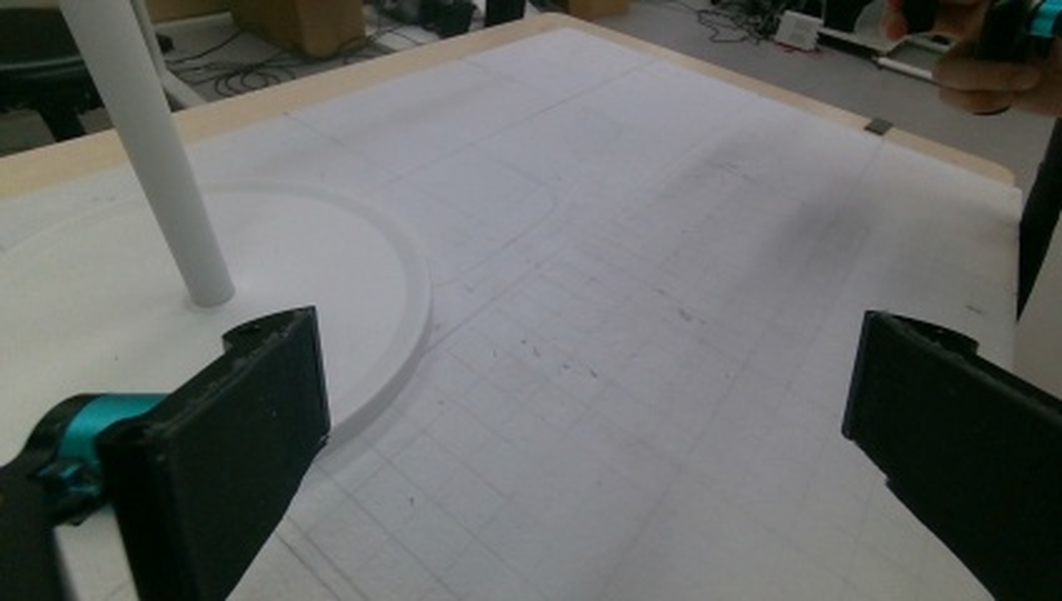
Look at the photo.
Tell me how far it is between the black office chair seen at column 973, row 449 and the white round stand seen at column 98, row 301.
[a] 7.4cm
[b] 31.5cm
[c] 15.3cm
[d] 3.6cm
[b]
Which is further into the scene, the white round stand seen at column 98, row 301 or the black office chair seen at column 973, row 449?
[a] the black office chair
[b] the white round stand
[b]
